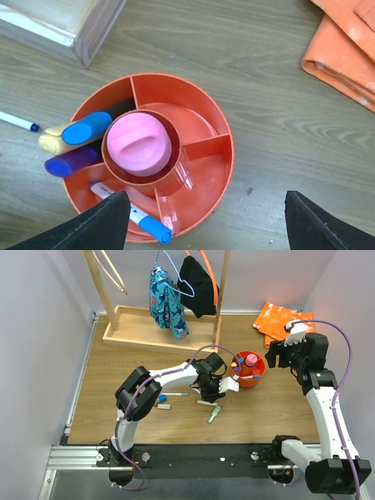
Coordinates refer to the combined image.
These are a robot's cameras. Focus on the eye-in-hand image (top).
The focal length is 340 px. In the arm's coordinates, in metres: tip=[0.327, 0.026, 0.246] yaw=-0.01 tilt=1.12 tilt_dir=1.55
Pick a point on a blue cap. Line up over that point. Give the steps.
Blue cap: at (155, 228)
Spot straight below the gripper: (208, 219)
Error right in the image ≈ -0.042 m
Error up in the image ≈ -0.008 m
Image right, in the arm's axes = (cos(yaw), sin(yaw)) = (cos(-0.01), sin(-0.01)) = (1.000, -0.010)
Image up, in the arm's axes = (-sin(yaw), cos(yaw)) = (0.010, 1.000)
Move = error right × image right + error up × image up = -0.042 × (1.000, -0.010) + (-0.008) × (0.010, 1.000) = (-0.042, -0.008) m
New position = tip + move = (0.327, 0.026) + (-0.042, -0.008) = (0.285, 0.018) m
Length of the move = √((-0.042)² + (-0.008)²) = 0.043 m
Lined up to begin with (within 0.02 m)? 0.043 ≥ 0.02, so no
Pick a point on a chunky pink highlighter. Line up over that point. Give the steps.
Chunky pink highlighter: at (140, 142)
Spot straight below the gripper: (208, 219)
Error right in the image ≈ -0.045 m
Error up in the image ≈ 0.048 m
Image right, in the arm's axes = (cos(yaw), sin(yaw)) = (cos(-0.01), sin(-0.01)) = (1.000, -0.010)
Image up, in the arm's axes = (-sin(yaw), cos(yaw)) = (0.010, 1.000)
Move = error right × image right + error up × image up = -0.045 × (1.000, -0.010) + 0.048 × (0.010, 1.000) = (-0.045, 0.048) m
New position = tip + move = (0.327, 0.026) + (-0.045, 0.048) = (0.282, 0.074) m
Length of the move = √((-0.045)² + 0.048²) = 0.066 m
Lined up to begin with (within 0.02 m)? 0.066 ≥ 0.02, so no
